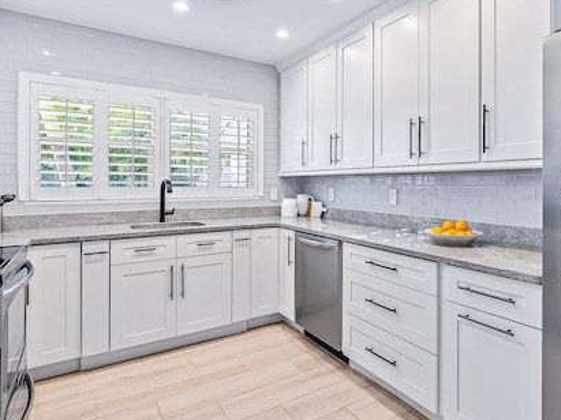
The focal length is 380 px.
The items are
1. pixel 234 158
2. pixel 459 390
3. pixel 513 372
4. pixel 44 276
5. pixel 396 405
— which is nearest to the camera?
pixel 513 372

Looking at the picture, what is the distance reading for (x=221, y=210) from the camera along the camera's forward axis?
3932 mm

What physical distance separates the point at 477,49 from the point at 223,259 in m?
2.44

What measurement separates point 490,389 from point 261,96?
3.37m

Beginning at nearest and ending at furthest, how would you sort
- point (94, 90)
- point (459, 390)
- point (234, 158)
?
1. point (459, 390)
2. point (94, 90)
3. point (234, 158)

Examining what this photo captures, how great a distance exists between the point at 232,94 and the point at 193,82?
401mm

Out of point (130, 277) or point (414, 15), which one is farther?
point (130, 277)

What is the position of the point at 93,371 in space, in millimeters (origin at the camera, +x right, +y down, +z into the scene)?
(-1275, 1113, 2917)

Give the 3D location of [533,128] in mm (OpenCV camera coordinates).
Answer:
(1269, -408, 1734)

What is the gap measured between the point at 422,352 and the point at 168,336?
1.97 metres

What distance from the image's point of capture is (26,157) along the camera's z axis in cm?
316

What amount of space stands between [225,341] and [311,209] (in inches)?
59.3

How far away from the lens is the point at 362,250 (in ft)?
8.04

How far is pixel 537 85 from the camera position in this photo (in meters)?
1.70

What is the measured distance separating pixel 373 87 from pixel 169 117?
6.27 ft

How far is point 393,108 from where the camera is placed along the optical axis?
2596 mm

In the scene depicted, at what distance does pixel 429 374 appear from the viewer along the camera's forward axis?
1.97m

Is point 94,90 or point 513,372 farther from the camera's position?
point 94,90

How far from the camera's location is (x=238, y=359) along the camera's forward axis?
2940 millimetres

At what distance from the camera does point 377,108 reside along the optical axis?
9.03 ft

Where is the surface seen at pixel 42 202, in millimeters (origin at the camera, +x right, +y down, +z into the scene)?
(-1823, -74, 3236)

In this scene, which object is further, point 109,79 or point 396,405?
point 109,79

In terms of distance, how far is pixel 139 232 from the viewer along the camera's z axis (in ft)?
9.75
